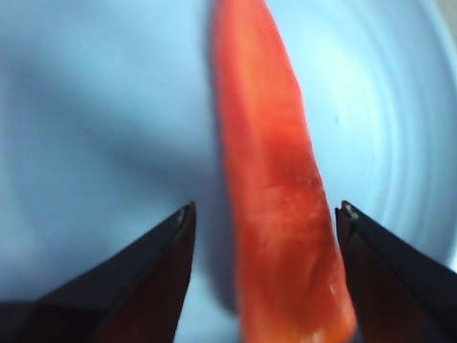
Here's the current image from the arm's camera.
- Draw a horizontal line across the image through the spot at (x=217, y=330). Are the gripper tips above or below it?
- above
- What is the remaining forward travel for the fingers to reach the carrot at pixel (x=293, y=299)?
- 1.4 in
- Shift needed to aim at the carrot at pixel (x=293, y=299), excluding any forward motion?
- right: 0.4 in / down: 2.5 in
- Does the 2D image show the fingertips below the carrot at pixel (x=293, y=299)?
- no
